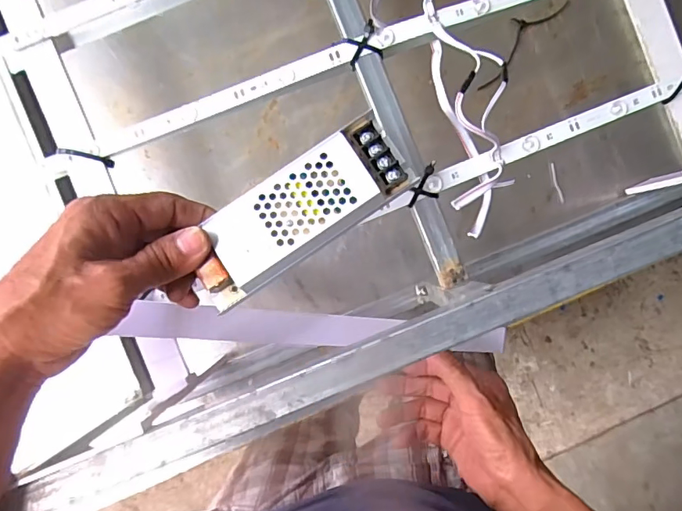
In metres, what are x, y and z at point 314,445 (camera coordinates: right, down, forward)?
(-0.032, 0.238, 0.614)

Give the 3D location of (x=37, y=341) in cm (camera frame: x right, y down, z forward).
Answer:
(-14.4, 4.1, 24.3)

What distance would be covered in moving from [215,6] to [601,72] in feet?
1.236

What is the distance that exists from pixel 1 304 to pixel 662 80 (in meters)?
0.452

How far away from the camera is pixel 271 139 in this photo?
47.5cm

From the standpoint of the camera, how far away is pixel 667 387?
47.79 inches

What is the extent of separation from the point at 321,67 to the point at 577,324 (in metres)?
1.083

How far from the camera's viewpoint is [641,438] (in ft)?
3.905

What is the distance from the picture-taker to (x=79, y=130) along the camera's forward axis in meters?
0.375

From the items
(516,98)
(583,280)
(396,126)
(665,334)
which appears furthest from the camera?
(665,334)

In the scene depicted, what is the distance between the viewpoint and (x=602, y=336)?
1193 mm

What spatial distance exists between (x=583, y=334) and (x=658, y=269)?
246 millimetres

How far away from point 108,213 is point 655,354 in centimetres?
133.4

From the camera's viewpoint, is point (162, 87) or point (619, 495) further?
point (619, 495)

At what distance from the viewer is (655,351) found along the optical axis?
3.914 feet

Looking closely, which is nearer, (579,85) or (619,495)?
(579,85)

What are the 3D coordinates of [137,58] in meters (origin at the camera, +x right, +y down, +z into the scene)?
(-0.190, -0.185, 0.471)

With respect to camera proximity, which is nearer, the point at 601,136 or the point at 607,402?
the point at 601,136

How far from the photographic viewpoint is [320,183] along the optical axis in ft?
0.956

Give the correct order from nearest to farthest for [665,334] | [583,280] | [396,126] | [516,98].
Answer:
1. [583,280]
2. [396,126]
3. [516,98]
4. [665,334]

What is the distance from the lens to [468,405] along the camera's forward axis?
14.71 inches

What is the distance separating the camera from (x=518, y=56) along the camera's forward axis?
1.521 feet

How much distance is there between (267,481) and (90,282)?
0.345 m
